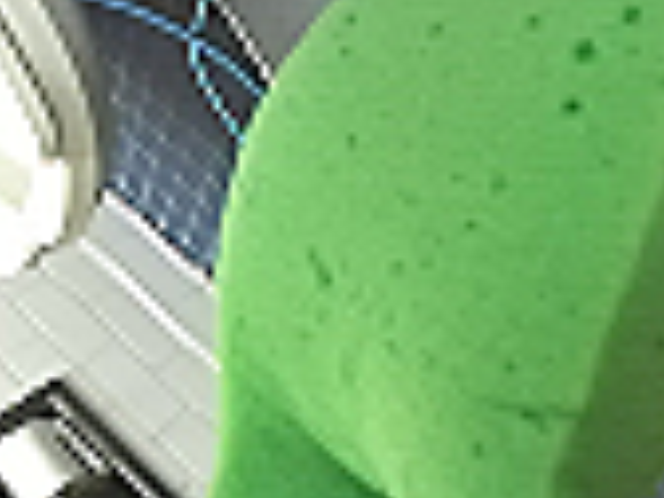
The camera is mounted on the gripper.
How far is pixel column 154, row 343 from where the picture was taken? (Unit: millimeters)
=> 1095
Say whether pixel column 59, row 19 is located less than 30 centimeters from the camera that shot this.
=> no
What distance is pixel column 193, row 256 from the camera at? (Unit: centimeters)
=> 115.0
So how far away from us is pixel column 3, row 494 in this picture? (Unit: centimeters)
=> 91.4
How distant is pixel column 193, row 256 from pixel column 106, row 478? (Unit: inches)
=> 14.5
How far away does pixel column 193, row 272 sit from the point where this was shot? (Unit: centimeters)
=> 118.2
